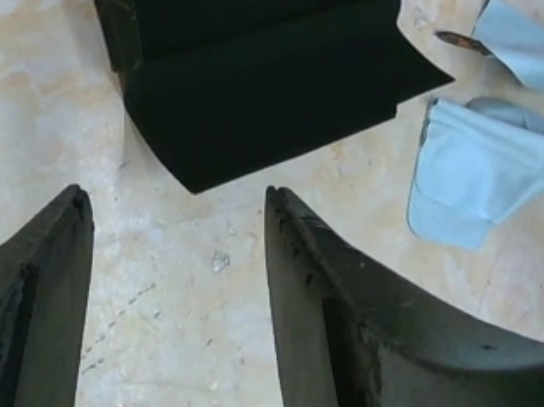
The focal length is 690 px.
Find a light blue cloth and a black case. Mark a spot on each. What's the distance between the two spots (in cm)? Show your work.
Light blue cloth: at (490, 156), depth ≈ 36.1 cm
Black case: at (258, 48), depth ≈ 29.5 cm
Difference in the image plane ≈ 14.1 cm
Depth difference = 36.1 - 29.5 = 6.6 cm
Distance = √(difference in the image plane² + depth difference²) = √(14.1² + 6.6²) = 15.6 cm
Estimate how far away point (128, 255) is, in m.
0.275
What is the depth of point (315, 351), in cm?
9.7
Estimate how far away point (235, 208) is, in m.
0.300
